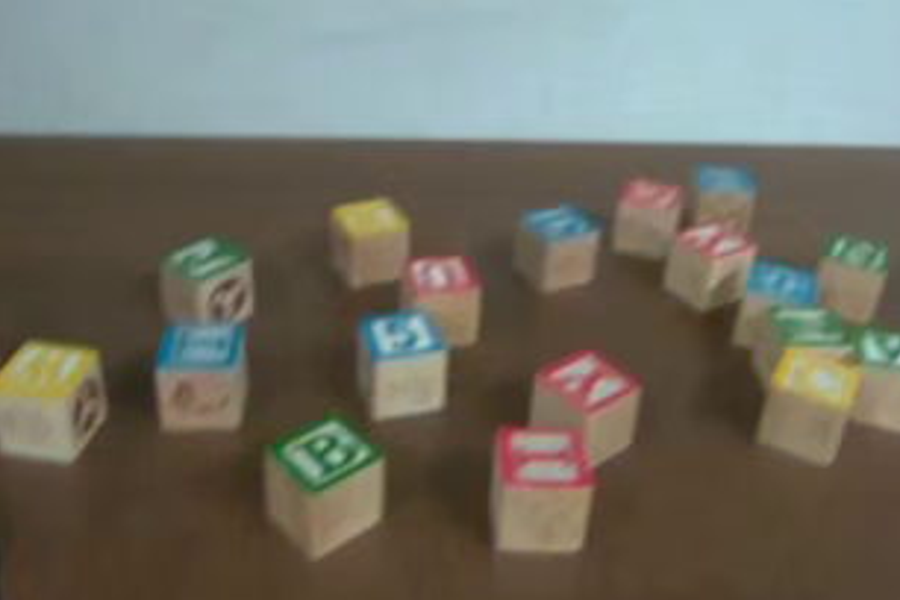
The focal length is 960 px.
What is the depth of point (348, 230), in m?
0.468
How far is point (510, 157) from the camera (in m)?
0.626
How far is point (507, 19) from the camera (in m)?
0.606
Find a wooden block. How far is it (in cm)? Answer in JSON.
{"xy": [48, 383], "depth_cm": 35.0}
